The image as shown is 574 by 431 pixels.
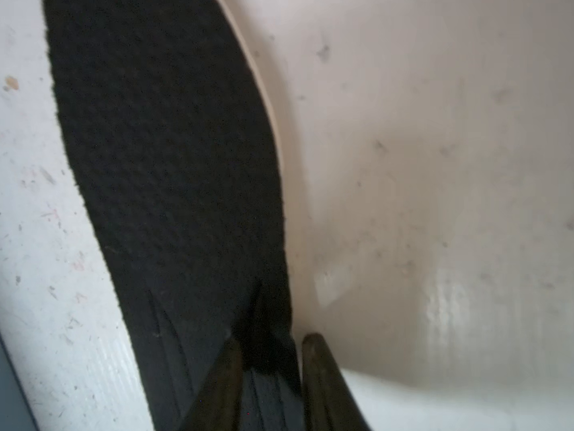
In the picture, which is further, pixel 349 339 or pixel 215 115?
pixel 349 339

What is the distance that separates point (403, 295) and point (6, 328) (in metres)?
0.195

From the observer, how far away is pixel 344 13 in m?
0.072

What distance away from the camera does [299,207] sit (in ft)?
0.292

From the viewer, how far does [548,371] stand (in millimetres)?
87

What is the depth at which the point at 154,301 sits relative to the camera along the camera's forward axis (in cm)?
10.3

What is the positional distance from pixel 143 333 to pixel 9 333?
0.094 meters

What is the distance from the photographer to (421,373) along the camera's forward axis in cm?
9.5

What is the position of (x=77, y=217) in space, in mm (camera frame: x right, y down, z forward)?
(-89, 1, 108)

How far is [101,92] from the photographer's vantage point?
0.267ft

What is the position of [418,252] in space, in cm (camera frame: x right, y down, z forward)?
(3.9, 1.0, 8.5)

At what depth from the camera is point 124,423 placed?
13.4 centimetres

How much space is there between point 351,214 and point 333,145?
0.021 metres

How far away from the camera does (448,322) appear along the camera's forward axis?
89 mm

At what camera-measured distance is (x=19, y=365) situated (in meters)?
0.141

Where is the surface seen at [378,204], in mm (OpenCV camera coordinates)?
(27, -3, 84)

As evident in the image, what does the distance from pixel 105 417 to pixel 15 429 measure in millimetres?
72

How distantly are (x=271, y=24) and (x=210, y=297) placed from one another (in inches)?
3.30

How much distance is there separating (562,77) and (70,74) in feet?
0.457

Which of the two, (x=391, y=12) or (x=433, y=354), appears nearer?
(x=391, y=12)
